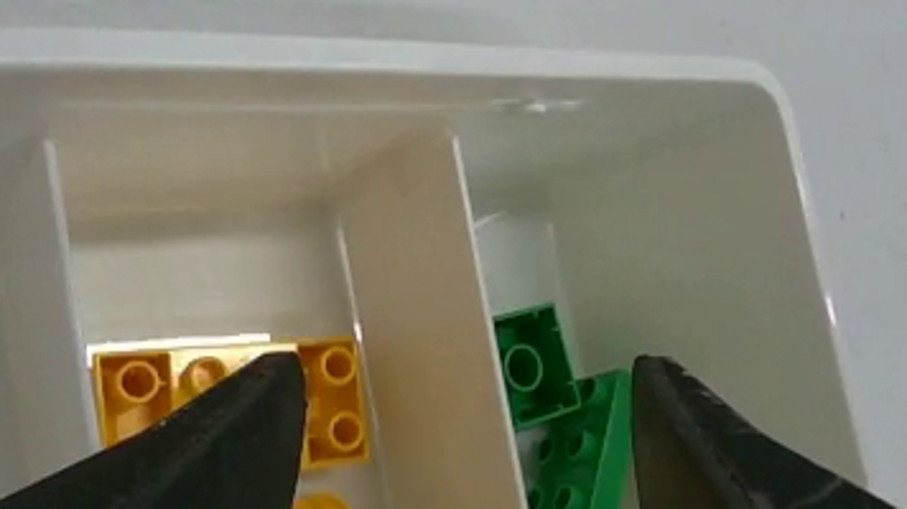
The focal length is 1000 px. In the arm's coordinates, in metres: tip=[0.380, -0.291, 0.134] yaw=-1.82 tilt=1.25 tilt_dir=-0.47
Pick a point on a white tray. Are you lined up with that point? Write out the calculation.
White tray: pixel (337, 52)
Where the gripper would land if lowered straight down: (220, 455)
Gap right in the image ≈ -0.013 m (as if seen from straight overhead; perspective puts the point's pixel right of the landing spot)
Gap up in the image ≈ 0.065 m
Image right, in the arm's axes = (cos(yaw), sin(yaw)) = (cos(-1.82), sin(-1.82)) = (-0.247, -0.969)
Image up, in the arm's axes = (-sin(yaw), cos(yaw)) = (0.969, -0.247)
Move = gap right × image right + gap up × image up = -0.013 × (-0.247, -0.969) + 0.065 × (0.969, -0.247) = (0.066, -0.003) m
Goal = tip + move = (0.380, -0.291) + (0.066, -0.003) = (0.446, -0.294) m
Length of the move = √(0.066² + (-0.003)²) = 0.066 m
Lined up (within 0.02 m)? 0.066 ≥ 0.02, so no
